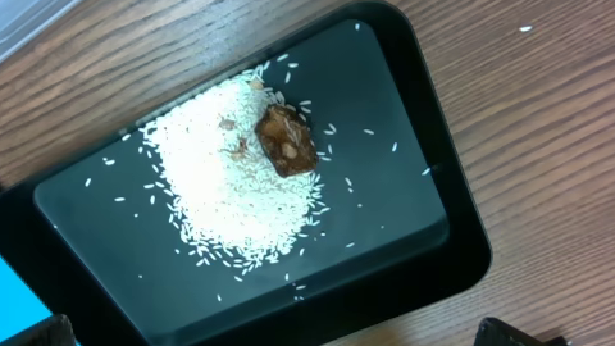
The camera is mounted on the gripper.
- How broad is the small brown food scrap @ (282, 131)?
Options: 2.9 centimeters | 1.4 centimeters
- 2.9 centimeters
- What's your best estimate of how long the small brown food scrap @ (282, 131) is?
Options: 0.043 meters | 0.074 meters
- 0.043 meters
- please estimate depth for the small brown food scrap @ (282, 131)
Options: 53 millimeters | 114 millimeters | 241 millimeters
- 241 millimeters
